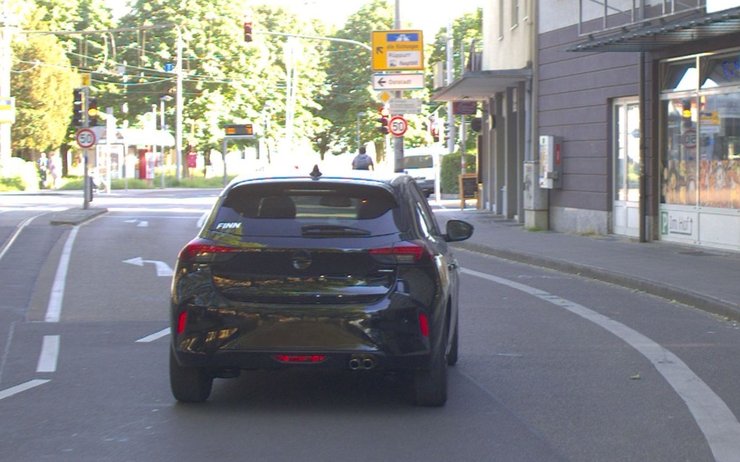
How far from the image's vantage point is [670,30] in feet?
88.4

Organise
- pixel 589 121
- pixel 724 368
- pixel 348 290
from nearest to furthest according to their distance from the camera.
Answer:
pixel 348 290, pixel 724 368, pixel 589 121

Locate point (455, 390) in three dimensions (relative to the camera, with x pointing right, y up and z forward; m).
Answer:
(0.50, -0.93, 11.20)

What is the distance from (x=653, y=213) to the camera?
3292 cm

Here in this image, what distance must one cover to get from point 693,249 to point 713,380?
16.1 m

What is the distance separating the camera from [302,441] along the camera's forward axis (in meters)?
10.5

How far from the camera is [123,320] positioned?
18.3 metres

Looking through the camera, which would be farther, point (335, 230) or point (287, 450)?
point (335, 230)

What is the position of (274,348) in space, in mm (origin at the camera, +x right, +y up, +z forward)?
(-538, -658, 10838)

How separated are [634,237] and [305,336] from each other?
23.3 metres

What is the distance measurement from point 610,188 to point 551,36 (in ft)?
17.9

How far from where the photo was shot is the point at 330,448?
406 inches

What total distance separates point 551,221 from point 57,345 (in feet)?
77.0

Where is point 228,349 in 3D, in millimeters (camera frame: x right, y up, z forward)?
(-806, -675, 10962)

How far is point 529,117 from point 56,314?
92.5 ft

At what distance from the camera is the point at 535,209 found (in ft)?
152

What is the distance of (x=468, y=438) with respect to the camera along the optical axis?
10719 mm

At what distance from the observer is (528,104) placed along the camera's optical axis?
46.1 m

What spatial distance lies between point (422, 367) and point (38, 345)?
234 inches

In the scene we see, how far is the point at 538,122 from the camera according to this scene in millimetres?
42741

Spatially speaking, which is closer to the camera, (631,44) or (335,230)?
(335,230)

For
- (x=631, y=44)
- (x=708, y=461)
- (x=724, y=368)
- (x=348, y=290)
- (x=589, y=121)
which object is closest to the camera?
(x=708, y=461)

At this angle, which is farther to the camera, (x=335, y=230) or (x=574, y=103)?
(x=574, y=103)
